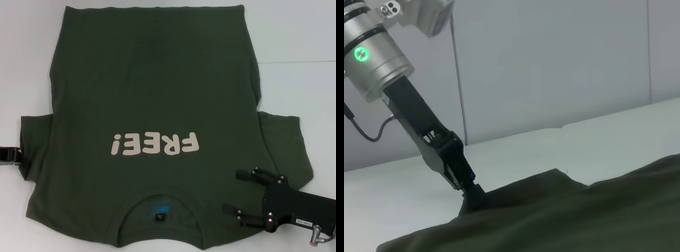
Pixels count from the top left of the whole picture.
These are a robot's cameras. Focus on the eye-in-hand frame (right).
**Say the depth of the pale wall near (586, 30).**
Roughly 38.8 in from the viewpoint.

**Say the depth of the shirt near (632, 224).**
Roughly 19.8 in from the viewpoint.

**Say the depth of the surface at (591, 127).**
Roughly 36.0 in from the viewpoint.

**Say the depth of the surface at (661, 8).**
Roughly 41.3 in from the viewpoint.

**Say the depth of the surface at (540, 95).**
Roughly 38.0 in from the viewpoint.

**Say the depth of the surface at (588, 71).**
Roughly 39.4 in from the viewpoint.

